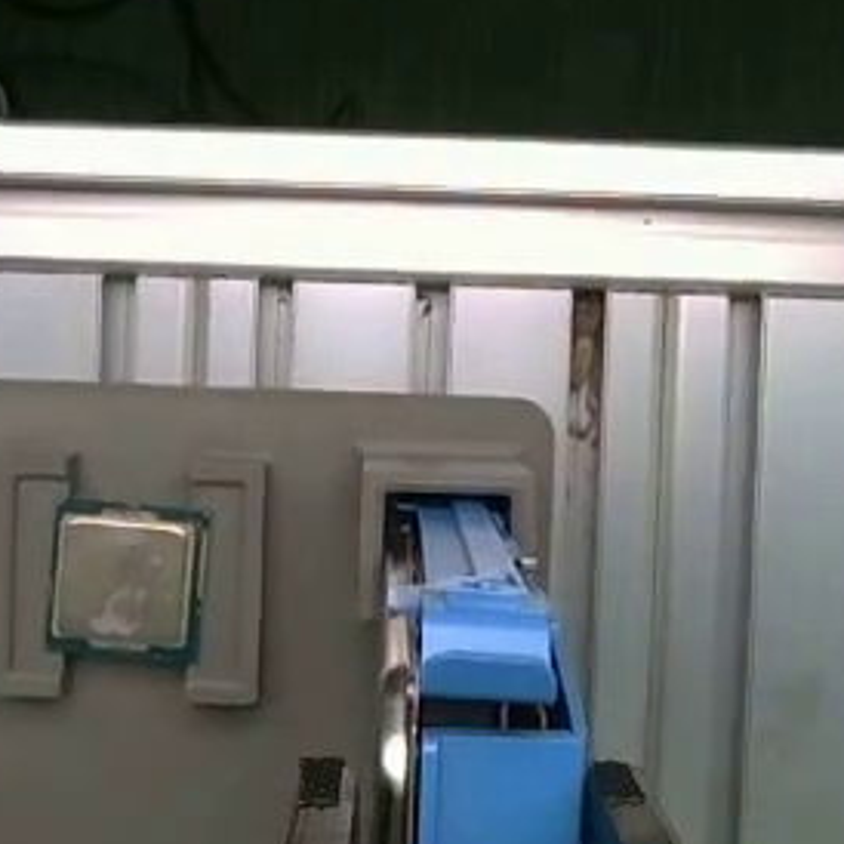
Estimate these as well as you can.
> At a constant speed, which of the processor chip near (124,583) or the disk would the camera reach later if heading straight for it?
the processor chip
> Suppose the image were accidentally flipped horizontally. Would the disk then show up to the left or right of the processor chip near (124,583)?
left
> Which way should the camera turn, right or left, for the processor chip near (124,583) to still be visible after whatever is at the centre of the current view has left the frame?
left
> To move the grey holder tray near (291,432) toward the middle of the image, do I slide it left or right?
right
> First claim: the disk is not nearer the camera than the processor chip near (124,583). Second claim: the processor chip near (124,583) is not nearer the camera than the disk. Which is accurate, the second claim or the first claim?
the second claim
